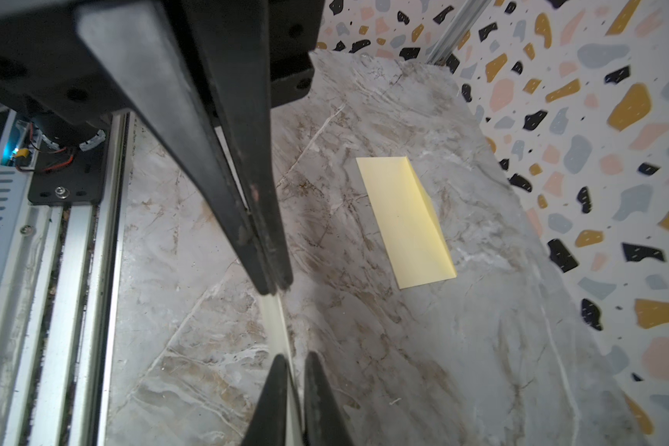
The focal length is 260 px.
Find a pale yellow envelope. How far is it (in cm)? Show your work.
Location: (407, 217)
Endpoints: (386, 157), (428, 282)
Size in pixels = √((428 − 386)² + (282 − 157)²) = 132 px
Physical size ≈ 21.8 cm
Distance from the camera = focal length × physical size / size in pixels = 260 × 21.8 / 132 = 42.9 cm
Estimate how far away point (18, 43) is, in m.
0.062
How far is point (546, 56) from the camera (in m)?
0.503
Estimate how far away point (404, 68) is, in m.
0.627
